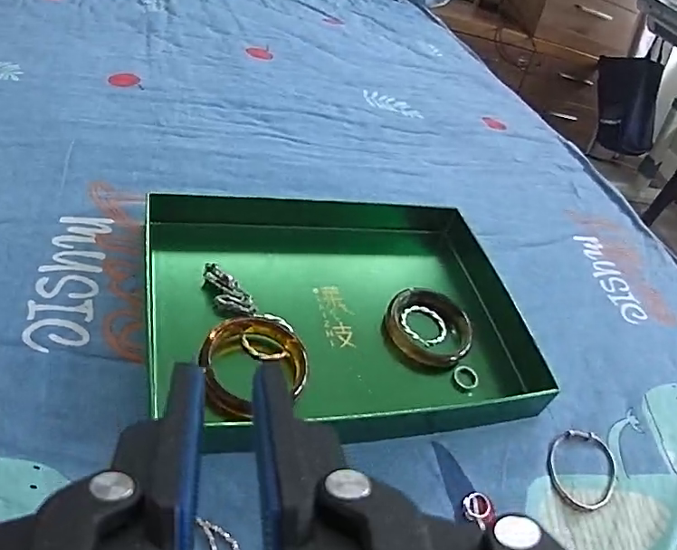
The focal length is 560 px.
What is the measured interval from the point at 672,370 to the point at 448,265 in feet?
0.907

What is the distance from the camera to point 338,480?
0.272 ft

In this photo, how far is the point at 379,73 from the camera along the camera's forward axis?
880mm

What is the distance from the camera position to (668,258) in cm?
69.1

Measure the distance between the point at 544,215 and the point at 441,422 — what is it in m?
0.384

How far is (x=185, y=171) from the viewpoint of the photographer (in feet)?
1.729

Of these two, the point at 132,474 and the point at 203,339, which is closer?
the point at 132,474

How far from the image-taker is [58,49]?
672 mm

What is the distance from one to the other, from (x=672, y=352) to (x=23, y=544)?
2.038ft

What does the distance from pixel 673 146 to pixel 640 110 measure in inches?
12.16

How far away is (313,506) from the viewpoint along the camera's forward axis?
0.261ft

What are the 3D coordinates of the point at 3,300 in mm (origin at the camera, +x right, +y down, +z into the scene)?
(-241, 22, 351)

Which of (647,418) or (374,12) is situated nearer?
(647,418)

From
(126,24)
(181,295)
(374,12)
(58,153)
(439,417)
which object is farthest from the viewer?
(374,12)

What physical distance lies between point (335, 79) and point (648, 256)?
20.70 inches

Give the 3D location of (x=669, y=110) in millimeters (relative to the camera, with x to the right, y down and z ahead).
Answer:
(1287, -573, 1775)

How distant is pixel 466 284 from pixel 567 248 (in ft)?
0.624

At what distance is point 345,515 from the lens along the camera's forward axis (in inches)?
3.02

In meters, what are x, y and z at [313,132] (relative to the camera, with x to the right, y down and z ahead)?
(-0.028, -0.172, 0.661)

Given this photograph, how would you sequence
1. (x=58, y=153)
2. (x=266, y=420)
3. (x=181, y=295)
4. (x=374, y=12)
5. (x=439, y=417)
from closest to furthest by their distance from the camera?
(x=266, y=420) < (x=439, y=417) < (x=181, y=295) < (x=58, y=153) < (x=374, y=12)

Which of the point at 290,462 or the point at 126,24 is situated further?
the point at 126,24

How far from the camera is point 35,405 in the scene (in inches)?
12.09

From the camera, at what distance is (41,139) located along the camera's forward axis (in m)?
0.503
